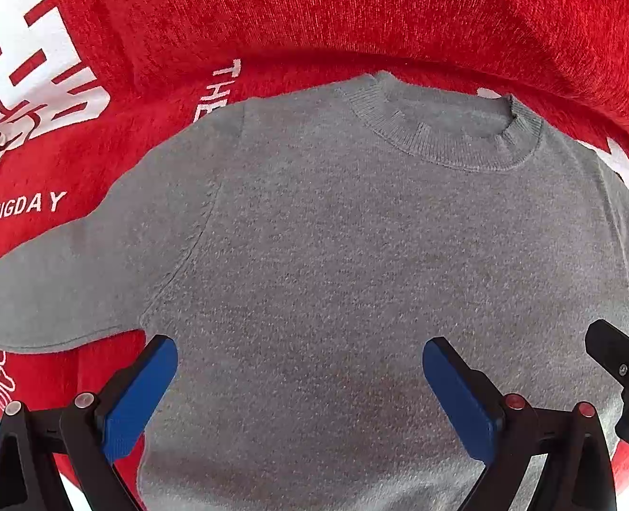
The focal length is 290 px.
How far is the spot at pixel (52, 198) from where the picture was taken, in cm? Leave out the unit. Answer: 23.6
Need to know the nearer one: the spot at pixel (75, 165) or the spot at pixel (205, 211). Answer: spot at pixel (205, 211)
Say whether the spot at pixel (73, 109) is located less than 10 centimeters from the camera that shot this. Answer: Nope.
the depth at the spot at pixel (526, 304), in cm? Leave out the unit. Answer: 16.2
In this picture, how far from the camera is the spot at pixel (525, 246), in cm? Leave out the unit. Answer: 17.2
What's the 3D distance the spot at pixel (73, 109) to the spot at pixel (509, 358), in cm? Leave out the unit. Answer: 51.9
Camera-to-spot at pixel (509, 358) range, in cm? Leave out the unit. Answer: 15.4
